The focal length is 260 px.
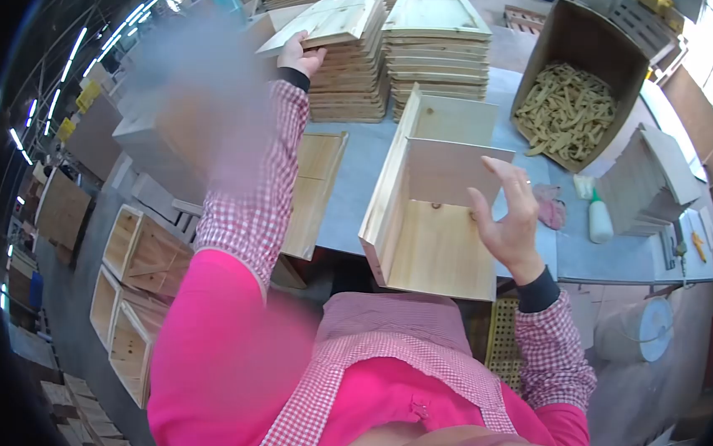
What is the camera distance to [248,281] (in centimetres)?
21.5

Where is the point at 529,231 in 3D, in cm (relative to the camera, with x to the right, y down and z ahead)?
(19.8, 1.3, 24.9)

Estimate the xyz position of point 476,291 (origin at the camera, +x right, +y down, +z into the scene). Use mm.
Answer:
(229, 138, 450)

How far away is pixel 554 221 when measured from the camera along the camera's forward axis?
0.460 metres

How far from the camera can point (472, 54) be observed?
42.9 cm

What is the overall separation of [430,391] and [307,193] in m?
0.513

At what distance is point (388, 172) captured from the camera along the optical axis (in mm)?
360

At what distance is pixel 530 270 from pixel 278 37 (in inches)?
23.74

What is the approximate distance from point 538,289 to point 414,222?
306mm

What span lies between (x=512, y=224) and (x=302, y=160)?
0.544 m

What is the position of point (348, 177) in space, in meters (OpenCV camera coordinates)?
(-0.020, -0.116, 0.652)

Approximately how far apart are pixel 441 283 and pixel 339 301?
0.309 m

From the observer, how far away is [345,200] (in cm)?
62.4

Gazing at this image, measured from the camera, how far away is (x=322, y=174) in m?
0.644

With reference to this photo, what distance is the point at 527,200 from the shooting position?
0.798 ft

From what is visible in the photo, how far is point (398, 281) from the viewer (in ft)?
1.595

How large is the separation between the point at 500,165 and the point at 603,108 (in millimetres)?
538

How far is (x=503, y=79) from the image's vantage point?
0.708 meters
